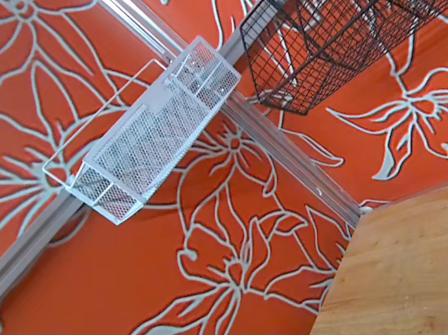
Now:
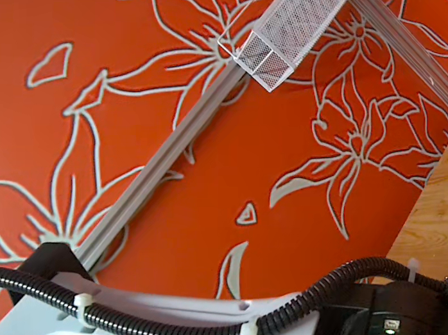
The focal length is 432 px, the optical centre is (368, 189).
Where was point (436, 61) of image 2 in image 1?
[322, 171]
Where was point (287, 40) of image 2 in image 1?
[141, 161]
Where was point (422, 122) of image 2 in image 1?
[311, 236]
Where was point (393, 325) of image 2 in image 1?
out of view
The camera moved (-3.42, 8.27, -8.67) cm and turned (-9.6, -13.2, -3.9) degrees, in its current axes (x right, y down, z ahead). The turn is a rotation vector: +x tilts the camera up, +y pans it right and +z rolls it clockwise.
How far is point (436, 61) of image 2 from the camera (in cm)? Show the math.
Match in image 1: (322, 171)
Lens distortion: small, but non-square pixels can throw off triangulation
Depth by eye ≈ 96.3 cm
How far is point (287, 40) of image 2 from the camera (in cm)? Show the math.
Match in image 1: (141, 161)
Lens distortion: small, but non-square pixels can throw off triangulation
Depth by eye ≈ 71.8 cm
